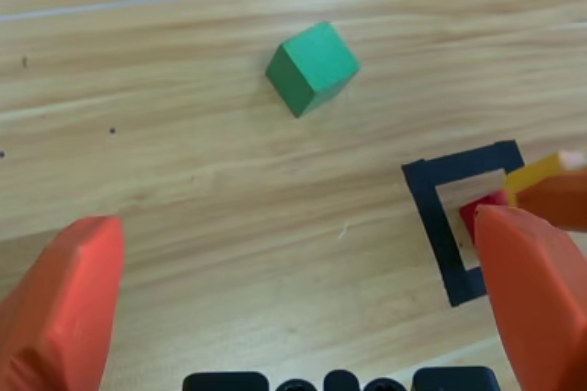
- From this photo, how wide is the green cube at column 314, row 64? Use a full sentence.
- A grasp on the green cube at column 314, row 64 requires a jaw opening of about 53 mm.
